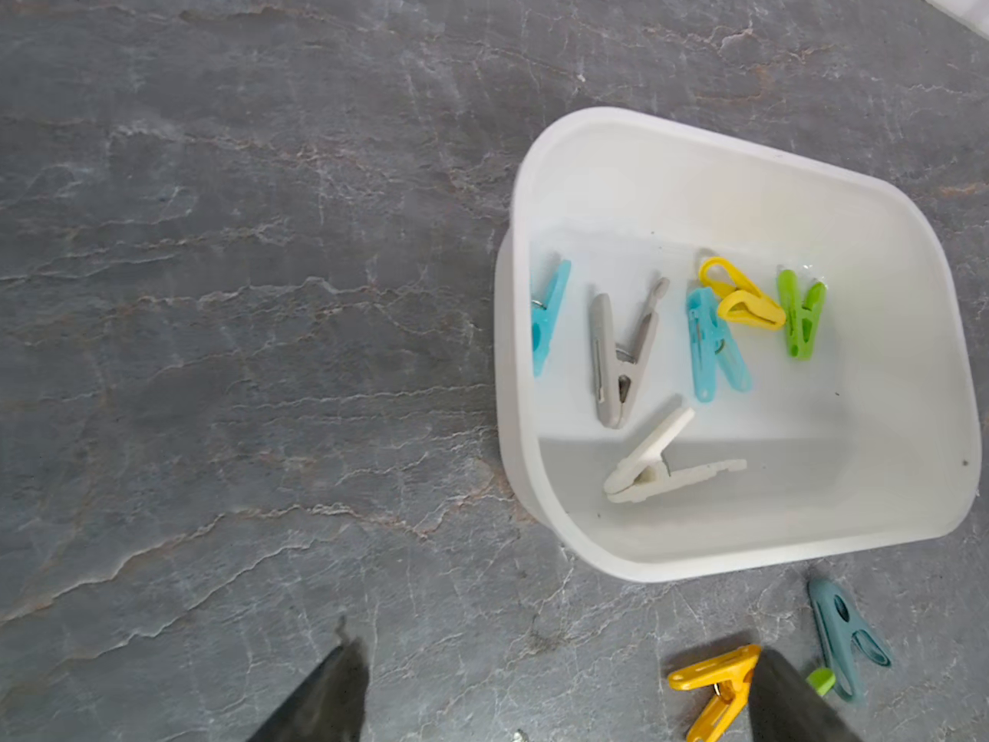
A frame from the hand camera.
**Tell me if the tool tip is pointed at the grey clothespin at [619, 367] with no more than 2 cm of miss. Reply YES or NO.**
NO

